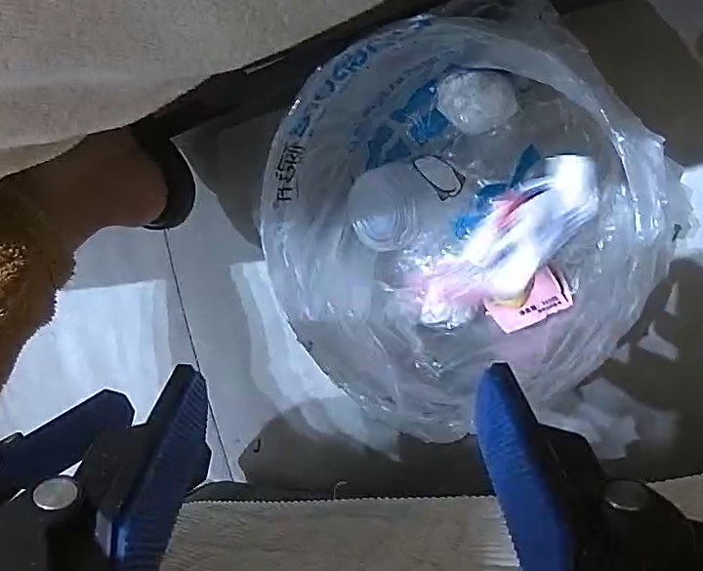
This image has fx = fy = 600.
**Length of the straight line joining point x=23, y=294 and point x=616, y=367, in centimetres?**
44.4 centimetres.

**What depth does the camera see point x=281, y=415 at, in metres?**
0.649 metres.

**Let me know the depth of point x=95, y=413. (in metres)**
0.212 metres.

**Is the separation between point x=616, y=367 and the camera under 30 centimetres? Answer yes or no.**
No.

